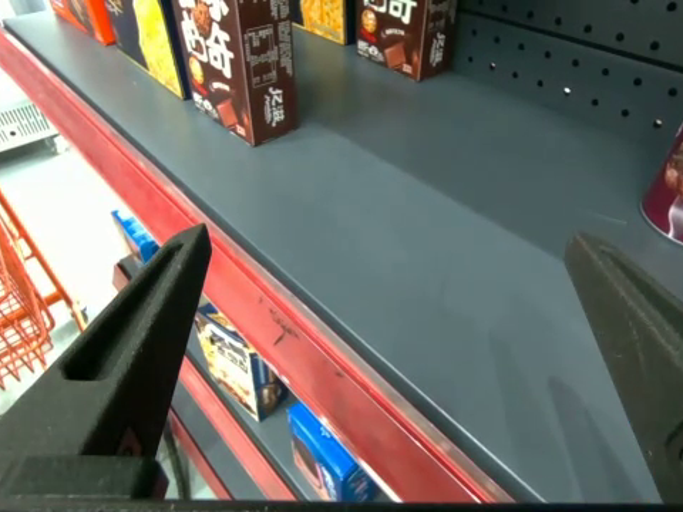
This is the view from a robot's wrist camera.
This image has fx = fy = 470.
Query: is the surface at (214, 160) further away than 20 inches from cam
(yes/no)
Result: no
Query: is the surface at (451, 407) further away than 3.6 inches from cam
(yes/no)
Result: yes
Query: is the surface at (645, 125) further away than 23 inches from cam
(yes/no)
Result: no
Query: is the surface at (134, 192) further away than 20 inches from cam
(yes/no)
Result: no
Query: is the surface at (477, 123) further away than 8 inches from cam
(yes/no)
Result: yes
